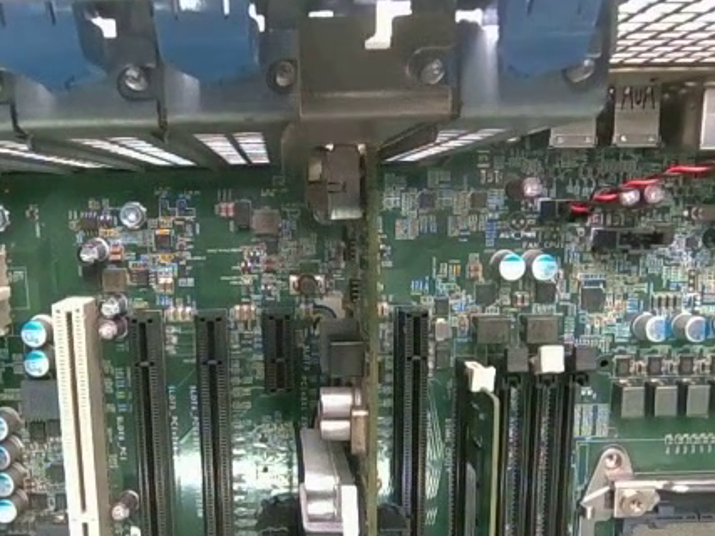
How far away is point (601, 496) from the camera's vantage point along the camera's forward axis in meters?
0.220

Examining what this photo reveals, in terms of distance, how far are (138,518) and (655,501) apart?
0.169m

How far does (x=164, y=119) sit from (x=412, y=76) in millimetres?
35

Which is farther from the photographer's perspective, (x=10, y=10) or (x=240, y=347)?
(x=240, y=347)

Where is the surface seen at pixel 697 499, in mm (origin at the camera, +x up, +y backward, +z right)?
(-77, -224, 112)

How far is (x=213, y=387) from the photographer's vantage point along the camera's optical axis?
20.1cm

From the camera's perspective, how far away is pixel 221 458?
20.4 centimetres

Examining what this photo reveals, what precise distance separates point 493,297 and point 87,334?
12.4cm

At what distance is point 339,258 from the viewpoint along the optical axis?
0.205 meters

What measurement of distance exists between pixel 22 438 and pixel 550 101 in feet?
0.604

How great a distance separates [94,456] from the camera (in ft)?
0.624

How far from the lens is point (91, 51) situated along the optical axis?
0.081 meters

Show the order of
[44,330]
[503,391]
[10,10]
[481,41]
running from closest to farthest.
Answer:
[10,10] → [481,41] → [44,330] → [503,391]

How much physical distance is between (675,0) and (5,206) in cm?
17.8

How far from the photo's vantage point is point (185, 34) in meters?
0.078

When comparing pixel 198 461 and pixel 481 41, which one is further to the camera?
pixel 198 461

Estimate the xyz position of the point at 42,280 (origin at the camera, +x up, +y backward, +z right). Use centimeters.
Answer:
(-0.4, -19.5, -9.7)

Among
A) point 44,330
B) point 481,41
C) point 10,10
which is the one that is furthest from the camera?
point 44,330

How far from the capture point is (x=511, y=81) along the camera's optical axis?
0.095 metres

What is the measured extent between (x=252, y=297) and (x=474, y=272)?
0.228ft

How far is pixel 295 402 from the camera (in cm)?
20.7

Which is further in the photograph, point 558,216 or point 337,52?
point 558,216

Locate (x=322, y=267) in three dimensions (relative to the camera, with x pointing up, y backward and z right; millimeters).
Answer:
(0, -205, -11)
